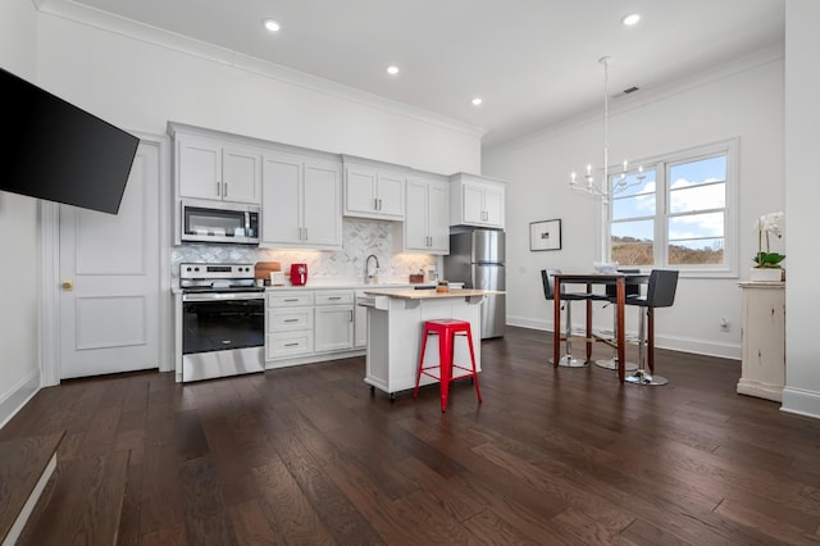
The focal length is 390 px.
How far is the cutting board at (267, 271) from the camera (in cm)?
447.7
